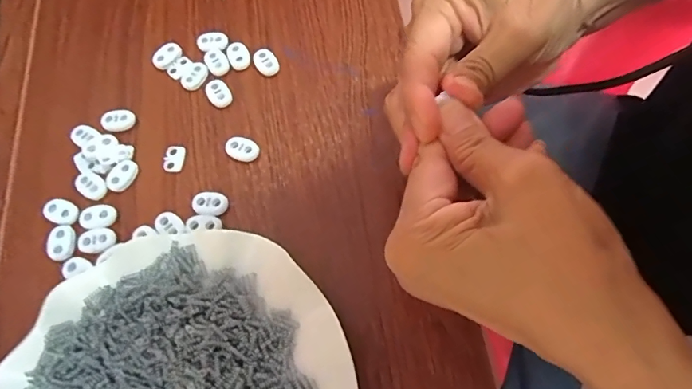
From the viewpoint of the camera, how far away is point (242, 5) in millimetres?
365

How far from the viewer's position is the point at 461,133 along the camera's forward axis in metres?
0.193

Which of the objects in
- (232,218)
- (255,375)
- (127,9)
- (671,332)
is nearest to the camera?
(671,332)

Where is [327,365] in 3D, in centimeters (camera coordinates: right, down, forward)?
(-1.0, 9.0, 24.5)

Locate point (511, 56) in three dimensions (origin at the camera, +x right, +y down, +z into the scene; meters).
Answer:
(0.079, -0.066, 0.214)

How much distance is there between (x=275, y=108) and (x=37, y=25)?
213mm

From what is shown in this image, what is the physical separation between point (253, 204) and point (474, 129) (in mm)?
159

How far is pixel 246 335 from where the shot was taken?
0.256 m

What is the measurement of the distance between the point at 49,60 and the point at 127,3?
7.5 cm

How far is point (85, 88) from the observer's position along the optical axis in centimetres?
34.4

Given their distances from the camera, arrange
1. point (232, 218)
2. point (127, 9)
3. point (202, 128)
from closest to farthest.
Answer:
point (232, 218) → point (202, 128) → point (127, 9)

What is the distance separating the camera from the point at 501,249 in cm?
15.6

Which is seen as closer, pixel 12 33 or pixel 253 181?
pixel 253 181

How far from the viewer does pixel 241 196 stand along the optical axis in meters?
0.302

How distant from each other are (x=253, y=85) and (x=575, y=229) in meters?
0.250

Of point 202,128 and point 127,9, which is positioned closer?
point 202,128

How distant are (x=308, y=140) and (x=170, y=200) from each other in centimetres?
9.9

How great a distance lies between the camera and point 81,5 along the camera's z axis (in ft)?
1.229

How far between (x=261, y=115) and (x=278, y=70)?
0.037 meters

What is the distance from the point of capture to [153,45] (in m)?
0.354

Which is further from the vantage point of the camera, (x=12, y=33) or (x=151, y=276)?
(x=12, y=33)

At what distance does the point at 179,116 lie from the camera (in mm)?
330

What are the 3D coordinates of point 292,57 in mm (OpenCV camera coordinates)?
(-40, -101, 339)
